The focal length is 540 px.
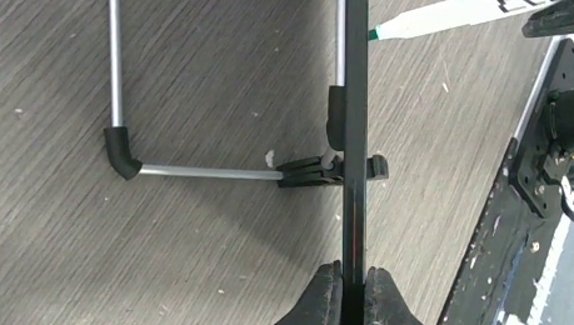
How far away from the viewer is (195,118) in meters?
0.30

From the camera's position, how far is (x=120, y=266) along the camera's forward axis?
10.71 inches

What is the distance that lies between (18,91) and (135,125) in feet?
0.17

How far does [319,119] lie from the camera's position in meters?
0.35

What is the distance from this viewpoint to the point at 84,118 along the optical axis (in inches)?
10.72

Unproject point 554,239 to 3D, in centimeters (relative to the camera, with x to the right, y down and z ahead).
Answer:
(27.2, 7.7, 51.4)

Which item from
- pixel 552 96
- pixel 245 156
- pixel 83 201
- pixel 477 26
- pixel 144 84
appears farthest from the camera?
pixel 552 96

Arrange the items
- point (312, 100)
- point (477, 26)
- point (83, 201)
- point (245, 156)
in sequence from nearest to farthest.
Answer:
point (83, 201) → point (245, 156) → point (312, 100) → point (477, 26)

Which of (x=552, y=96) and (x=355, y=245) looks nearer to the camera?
(x=355, y=245)

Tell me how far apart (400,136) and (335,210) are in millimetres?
86

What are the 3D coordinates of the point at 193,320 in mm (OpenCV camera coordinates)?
(-49, 84, 289)

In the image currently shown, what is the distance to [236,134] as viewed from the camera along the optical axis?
0.32 metres

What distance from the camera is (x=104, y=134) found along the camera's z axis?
27.6 cm

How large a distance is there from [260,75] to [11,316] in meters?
0.18

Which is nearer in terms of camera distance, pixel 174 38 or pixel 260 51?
pixel 174 38

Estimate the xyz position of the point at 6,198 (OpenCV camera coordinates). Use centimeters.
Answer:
(-11.9, 1.6, 24.9)

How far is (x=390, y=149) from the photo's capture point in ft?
1.28

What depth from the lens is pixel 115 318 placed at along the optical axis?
0.876 feet

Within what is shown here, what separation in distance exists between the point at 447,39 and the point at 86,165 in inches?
12.03

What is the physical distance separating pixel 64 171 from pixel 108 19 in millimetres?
79

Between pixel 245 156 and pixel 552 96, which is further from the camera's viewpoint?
pixel 552 96

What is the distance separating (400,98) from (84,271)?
25.0 centimetres

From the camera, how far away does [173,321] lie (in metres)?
0.28
